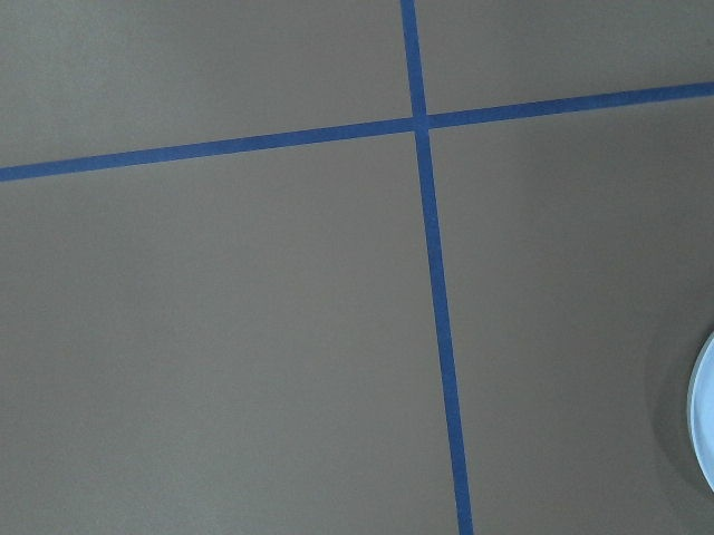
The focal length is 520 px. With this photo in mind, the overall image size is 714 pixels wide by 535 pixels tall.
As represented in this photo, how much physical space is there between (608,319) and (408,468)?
17.3 centimetres

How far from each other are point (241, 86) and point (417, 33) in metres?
0.131

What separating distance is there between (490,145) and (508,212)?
49mm

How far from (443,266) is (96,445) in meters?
0.281

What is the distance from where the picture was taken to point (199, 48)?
374mm

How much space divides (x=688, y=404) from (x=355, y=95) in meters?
0.310

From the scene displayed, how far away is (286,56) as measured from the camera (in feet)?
1.217

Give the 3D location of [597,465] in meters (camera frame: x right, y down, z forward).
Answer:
(0.166, 0.135, 0.358)

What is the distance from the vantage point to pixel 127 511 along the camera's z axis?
373 millimetres

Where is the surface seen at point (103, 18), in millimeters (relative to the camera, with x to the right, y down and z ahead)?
(-186, -184, 377)

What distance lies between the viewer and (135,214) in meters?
0.375

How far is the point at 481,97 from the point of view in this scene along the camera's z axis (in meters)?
0.364

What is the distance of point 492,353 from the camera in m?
0.362

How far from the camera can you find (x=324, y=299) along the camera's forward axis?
0.368 metres

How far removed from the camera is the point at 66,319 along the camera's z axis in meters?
0.377

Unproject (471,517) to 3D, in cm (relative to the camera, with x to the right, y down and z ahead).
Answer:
(7.9, 17.3, 36.2)

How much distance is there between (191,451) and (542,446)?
0.248 metres

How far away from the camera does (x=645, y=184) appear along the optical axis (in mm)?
358
